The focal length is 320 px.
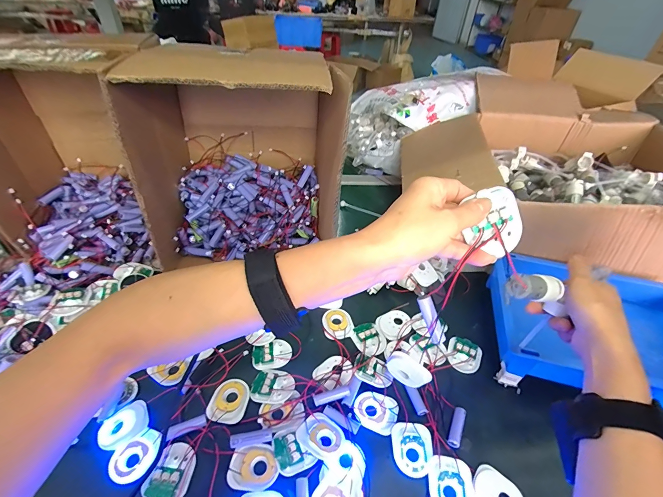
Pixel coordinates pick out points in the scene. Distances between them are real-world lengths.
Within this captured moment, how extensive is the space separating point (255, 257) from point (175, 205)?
1.547ft

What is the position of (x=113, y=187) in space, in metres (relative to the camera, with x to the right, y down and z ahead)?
(-0.495, -0.139, 0.734)

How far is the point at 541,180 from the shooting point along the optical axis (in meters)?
0.805

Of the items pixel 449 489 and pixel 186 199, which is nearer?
pixel 449 489

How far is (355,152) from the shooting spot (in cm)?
96.1

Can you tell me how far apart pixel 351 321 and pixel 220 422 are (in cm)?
24.1

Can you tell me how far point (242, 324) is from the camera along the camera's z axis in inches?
9.55

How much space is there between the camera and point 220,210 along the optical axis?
0.638 m

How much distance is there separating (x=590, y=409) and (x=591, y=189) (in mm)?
603

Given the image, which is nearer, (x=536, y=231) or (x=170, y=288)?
(x=170, y=288)

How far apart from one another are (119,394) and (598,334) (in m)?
0.560

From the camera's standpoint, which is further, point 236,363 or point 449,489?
point 236,363

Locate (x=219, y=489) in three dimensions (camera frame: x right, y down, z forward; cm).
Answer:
(-12.6, 27.1, 36.3)

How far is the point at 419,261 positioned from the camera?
0.236 metres

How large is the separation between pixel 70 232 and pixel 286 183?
416 millimetres

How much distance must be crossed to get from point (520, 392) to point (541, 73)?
159.1 centimetres

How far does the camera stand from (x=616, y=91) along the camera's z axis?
1.339 metres

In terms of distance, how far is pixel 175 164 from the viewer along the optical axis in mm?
632

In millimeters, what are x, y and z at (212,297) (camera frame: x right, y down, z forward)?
(-83, 34, 225)

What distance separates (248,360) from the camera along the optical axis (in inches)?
19.23

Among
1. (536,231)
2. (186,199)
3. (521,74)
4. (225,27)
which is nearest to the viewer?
(536,231)

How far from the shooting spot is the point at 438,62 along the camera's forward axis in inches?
91.20

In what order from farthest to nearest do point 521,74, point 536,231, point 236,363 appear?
point 521,74 → point 536,231 → point 236,363
